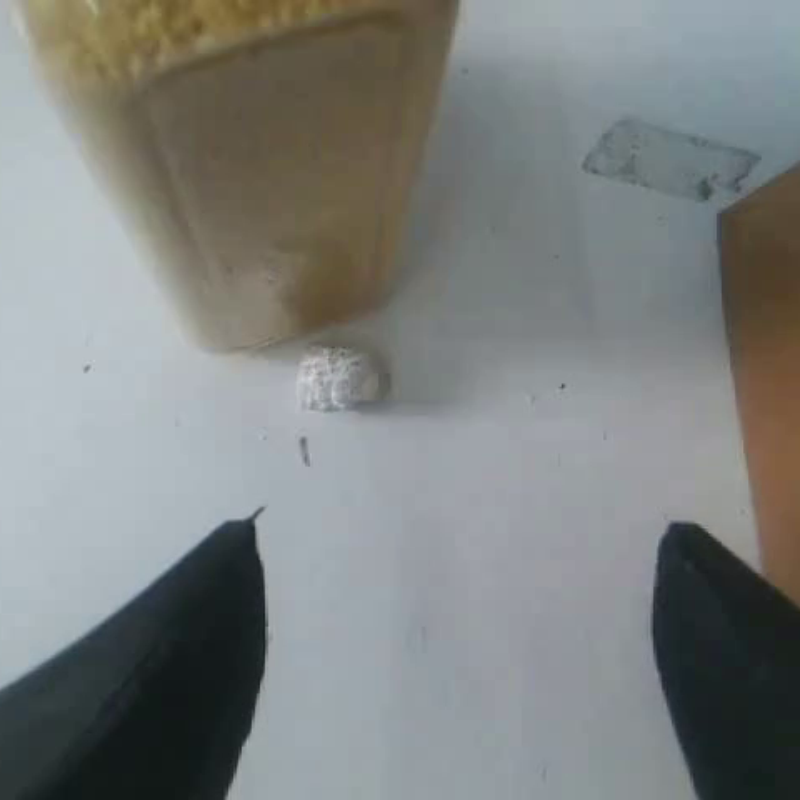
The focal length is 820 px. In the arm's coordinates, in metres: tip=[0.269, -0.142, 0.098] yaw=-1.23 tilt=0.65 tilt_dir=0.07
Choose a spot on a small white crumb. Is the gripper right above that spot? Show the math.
Small white crumb: pixel (335, 377)
Going straight down, the gripper lands at: (391, 584)
Offset right in the picture ≈ -0.016 m
Offset up in the picture ≈ 0.049 m
Picture right, in the arm's axes = (cos(yaw), sin(yaw)) = (cos(-1.23), sin(-1.23)) = (0.334, -0.942)
Picture up, in the arm's axes = (-sin(yaw), cos(yaw)) = (0.942, 0.334)
Move = offset right * picture right + offset up * picture up = -0.016 * (0.334, -0.942) + 0.049 * (0.942, 0.334) = (0.041, 0.031) m
Target = tip + move = (0.269, -0.142) + (0.041, 0.031) = (0.310, -0.111) m
Length of the move = sqrt(0.041^2 + 0.031^2) = 0.051 m
Lined up (within 0.02 m)? 0.051 >= 0.02, so no
